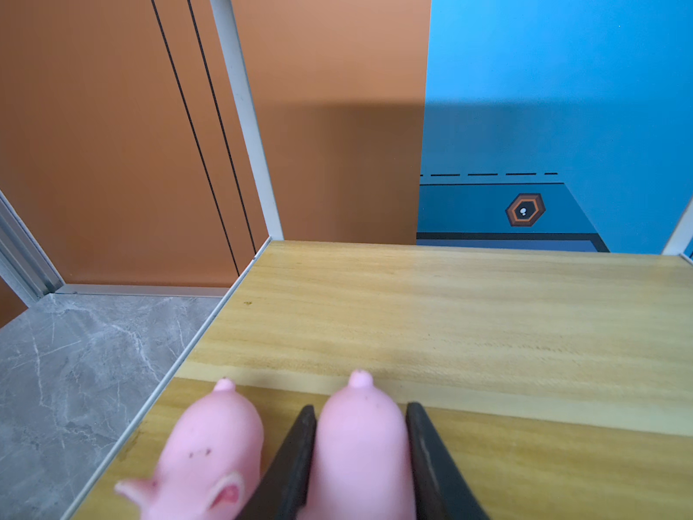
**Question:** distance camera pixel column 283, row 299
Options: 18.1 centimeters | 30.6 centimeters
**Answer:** 18.1 centimeters

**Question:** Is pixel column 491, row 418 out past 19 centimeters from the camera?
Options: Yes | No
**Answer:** No

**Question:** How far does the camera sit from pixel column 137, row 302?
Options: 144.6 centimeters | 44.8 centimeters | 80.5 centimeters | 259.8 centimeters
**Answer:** 44.8 centimeters

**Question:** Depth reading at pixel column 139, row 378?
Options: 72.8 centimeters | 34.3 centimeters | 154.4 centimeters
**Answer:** 34.3 centimeters

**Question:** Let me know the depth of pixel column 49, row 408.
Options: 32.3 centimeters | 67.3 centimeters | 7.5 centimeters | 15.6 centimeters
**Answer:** 32.3 centimeters

